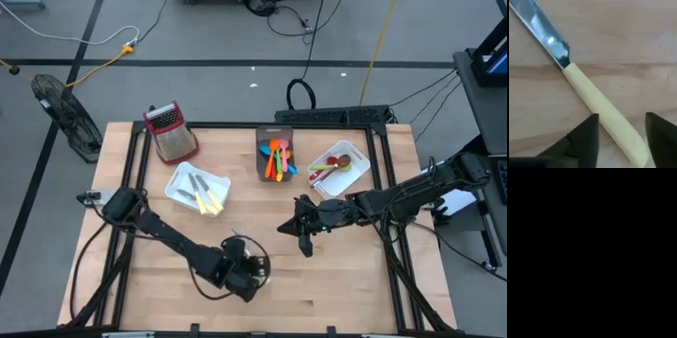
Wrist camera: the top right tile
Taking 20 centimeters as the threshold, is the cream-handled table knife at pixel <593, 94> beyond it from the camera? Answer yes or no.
No.

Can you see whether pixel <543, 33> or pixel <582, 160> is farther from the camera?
pixel <543, 33>

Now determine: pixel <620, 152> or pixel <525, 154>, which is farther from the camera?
pixel <620, 152>

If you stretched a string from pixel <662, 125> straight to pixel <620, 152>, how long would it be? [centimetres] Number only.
8.3

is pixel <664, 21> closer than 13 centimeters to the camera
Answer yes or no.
No.

